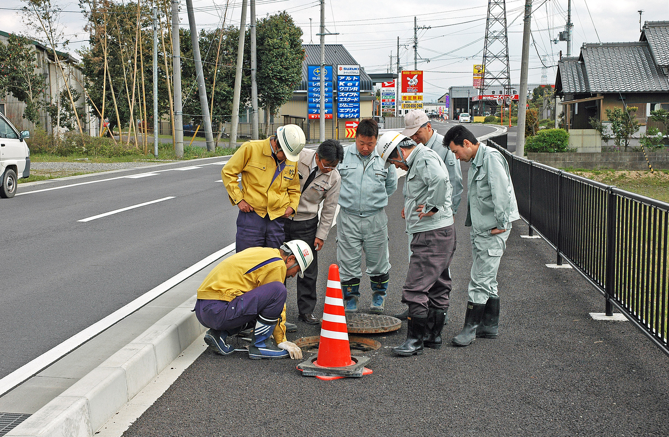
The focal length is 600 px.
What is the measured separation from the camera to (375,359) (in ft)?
15.1

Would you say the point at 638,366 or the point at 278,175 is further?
the point at 278,175

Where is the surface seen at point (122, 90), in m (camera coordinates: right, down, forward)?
(-11.34, -6.83, 32.19)

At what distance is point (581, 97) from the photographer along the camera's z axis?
1242 inches

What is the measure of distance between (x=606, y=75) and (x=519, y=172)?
21.0 metres

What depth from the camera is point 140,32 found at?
28.5 meters

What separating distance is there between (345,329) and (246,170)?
5.70 feet

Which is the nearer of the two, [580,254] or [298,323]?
[298,323]

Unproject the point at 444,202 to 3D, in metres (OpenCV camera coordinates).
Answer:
(0.87, -0.13, 4.74)

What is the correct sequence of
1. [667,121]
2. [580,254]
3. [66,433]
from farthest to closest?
1. [667,121]
2. [580,254]
3. [66,433]

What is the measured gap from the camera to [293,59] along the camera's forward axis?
148 feet

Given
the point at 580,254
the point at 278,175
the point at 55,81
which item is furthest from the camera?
the point at 55,81

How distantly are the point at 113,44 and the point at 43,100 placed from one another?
4.37 m

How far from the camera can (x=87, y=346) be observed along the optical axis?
15.6 ft

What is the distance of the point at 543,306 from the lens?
593 centimetres

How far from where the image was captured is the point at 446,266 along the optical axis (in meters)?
4.86

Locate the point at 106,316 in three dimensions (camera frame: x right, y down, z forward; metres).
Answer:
(-2.13, 0.91, 5.62)

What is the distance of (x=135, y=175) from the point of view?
19406mm

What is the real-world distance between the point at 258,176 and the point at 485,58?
235 ft

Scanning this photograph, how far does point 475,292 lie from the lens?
16.3 feet

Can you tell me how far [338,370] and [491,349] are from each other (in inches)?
52.7

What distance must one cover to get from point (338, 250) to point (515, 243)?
443 centimetres

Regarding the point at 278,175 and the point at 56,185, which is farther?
the point at 56,185
